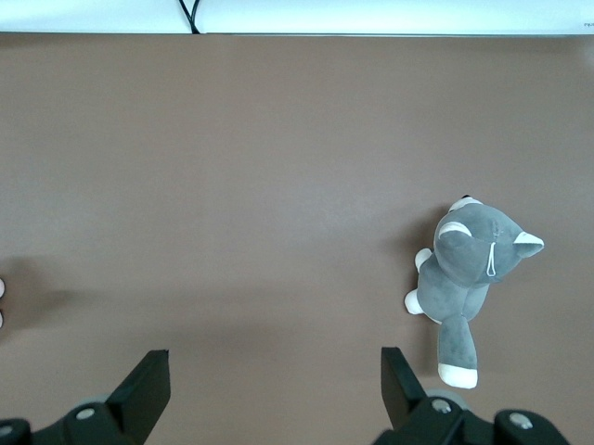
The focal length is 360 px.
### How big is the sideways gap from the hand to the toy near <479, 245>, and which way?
Right: 249 mm

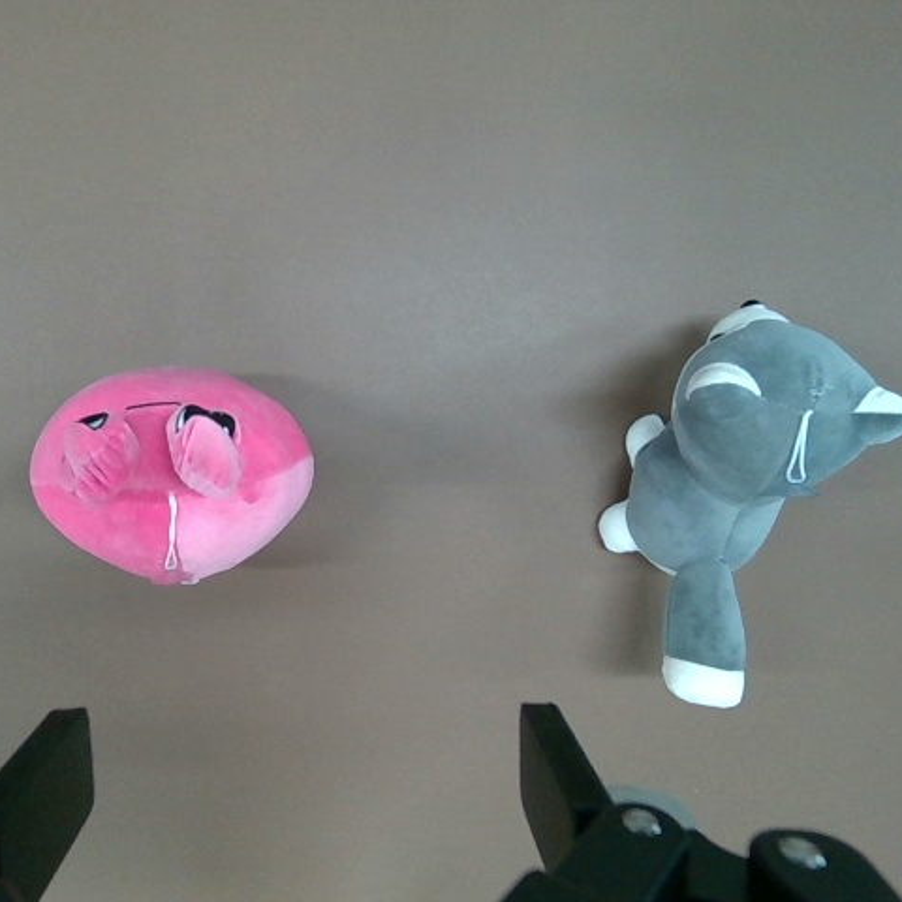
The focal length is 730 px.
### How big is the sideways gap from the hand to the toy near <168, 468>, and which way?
Left: 95 mm

